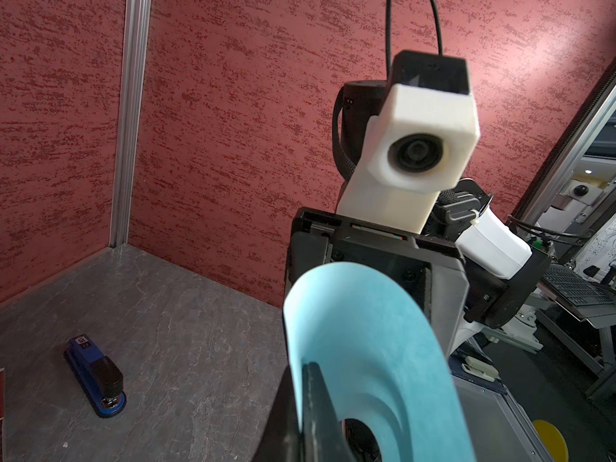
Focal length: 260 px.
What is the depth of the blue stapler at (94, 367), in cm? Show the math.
Real span ~ 15.2 cm
Opposite edges: (77, 336), (119, 412)
Span in pixels = sqrt((119 - 77)**2 + (412 - 336)**2) = 87 px
Distance from the camera = focal length * real span / span in pixels = 260 * 15.2 / 87 = 45.4 cm
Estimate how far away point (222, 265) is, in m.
0.809
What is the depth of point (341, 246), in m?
0.148
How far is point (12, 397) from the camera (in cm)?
39.9
